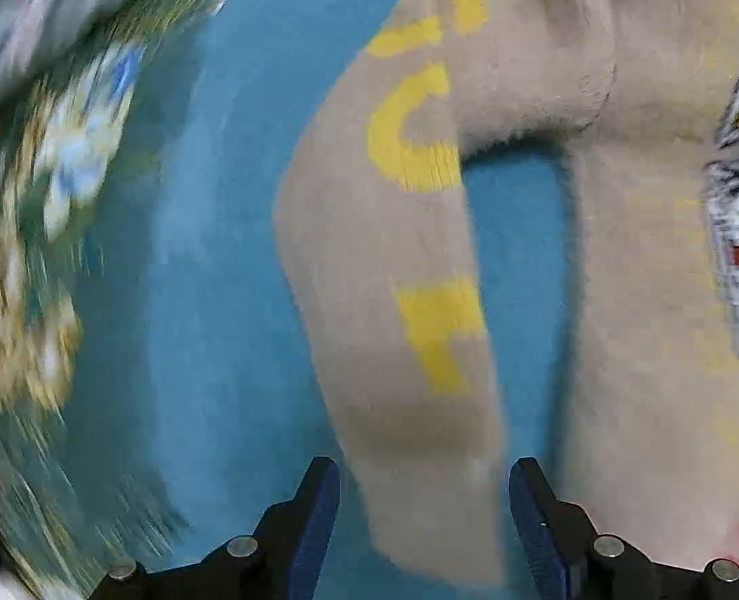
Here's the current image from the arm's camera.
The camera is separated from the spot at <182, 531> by eighteen centimetres.
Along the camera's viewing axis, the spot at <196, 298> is nineteen centimetres out.
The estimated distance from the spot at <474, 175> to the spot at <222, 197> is twelve centimetres.
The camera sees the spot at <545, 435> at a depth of thirteen centimetres.
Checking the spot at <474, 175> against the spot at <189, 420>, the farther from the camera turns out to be the spot at <189, 420>.
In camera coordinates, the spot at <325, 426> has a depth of sixteen centimetres.
